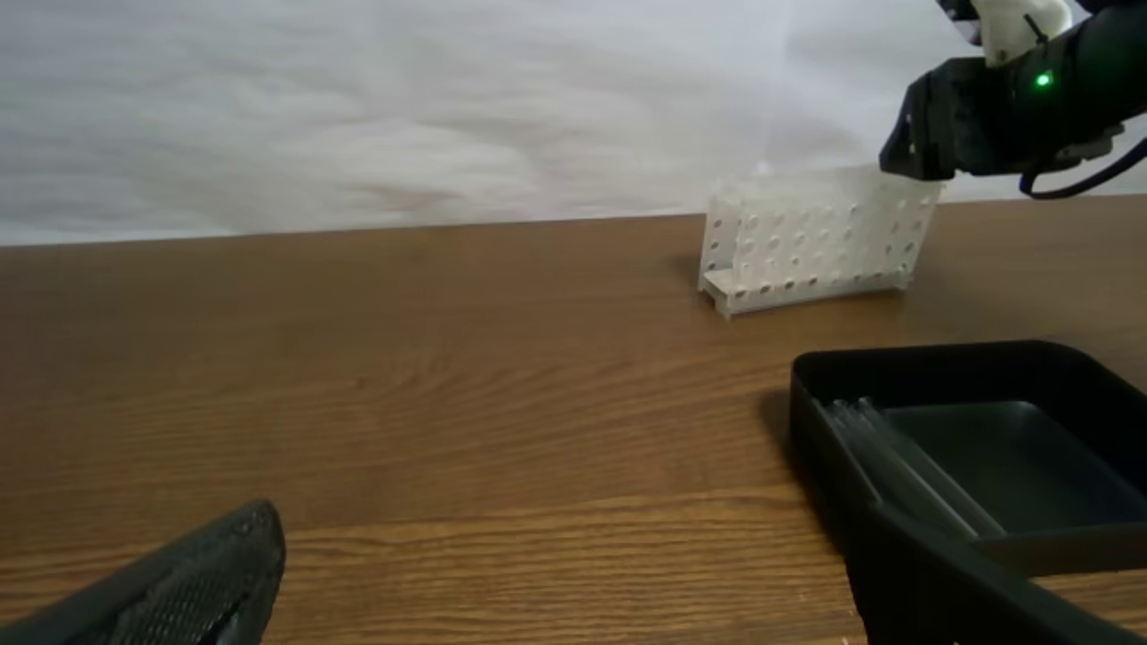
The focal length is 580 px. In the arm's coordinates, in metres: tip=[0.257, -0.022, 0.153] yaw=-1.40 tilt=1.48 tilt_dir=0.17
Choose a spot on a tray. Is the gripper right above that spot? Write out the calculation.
Tray: at (1004, 447)
Where the gripper would land: below the picture
Offset right in the picture: about 0.252 m
Offset up in the picture: about 0.192 m
Picture right, in the arm's axes = (cos(yaw), sin(yaw)) = (cos(-1.40), sin(-1.40)) = (0.170, -0.985)
Picture up, in the arm's axes = (-sin(yaw), cos(yaw)) = (0.985, 0.170)
Move = offset right * picture right + offset up * picture up = 0.252 * (0.170, -0.985) + 0.192 * (0.985, 0.170) = (0.232, -0.216) m
Target = tip + move = (0.257, -0.022) + (0.232, -0.216) = (0.489, -0.238) m
Distance to move = sqrt(0.232^2 + (-0.216)^2) = 0.317 m
Lined up (within 0.02 m)? 0.317 >= 0.02, so no
